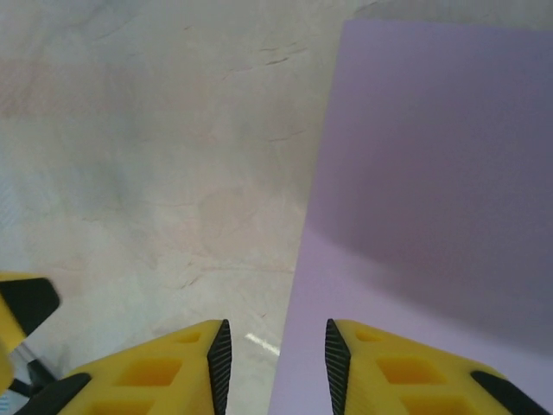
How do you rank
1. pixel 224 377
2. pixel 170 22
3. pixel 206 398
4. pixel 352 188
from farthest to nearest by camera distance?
pixel 170 22
pixel 352 188
pixel 224 377
pixel 206 398

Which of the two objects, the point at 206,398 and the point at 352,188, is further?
the point at 352,188

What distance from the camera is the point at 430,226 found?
10.2 cm

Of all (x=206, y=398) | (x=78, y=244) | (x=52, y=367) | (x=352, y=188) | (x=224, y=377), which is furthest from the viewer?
(x=52, y=367)

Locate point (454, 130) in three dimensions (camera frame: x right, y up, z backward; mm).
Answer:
(50, 21, -92)

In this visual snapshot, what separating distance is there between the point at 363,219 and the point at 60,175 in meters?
0.237

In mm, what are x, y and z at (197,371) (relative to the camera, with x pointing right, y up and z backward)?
(-14, -31, -65)

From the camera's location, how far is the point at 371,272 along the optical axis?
0.388ft

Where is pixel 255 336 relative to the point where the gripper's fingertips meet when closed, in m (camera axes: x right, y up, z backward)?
(-0.010, -0.027, -0.070)

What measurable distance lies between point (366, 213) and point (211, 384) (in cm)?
7.0

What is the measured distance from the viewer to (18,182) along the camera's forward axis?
1.027ft

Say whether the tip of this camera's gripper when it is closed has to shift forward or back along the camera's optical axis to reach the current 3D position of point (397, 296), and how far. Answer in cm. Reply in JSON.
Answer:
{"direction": "forward", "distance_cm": 2.2}

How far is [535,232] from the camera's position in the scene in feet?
0.285

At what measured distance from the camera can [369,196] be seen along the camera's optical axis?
0.112 meters

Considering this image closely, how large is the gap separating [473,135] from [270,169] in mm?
70

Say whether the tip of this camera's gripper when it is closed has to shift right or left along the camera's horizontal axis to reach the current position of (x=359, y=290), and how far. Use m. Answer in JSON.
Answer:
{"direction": "right", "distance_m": 0.030}

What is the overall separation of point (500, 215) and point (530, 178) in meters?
0.012

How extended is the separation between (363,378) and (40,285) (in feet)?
0.528

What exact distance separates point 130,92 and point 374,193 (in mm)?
137

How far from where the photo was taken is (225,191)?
0.497ft

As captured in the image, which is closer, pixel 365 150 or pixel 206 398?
pixel 206 398

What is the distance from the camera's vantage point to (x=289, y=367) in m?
0.155

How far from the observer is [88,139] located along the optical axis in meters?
0.215

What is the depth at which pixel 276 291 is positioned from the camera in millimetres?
148

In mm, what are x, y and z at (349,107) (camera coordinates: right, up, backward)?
(25, 32, -108)

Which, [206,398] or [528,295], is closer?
[206,398]

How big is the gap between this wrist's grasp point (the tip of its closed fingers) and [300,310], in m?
0.051
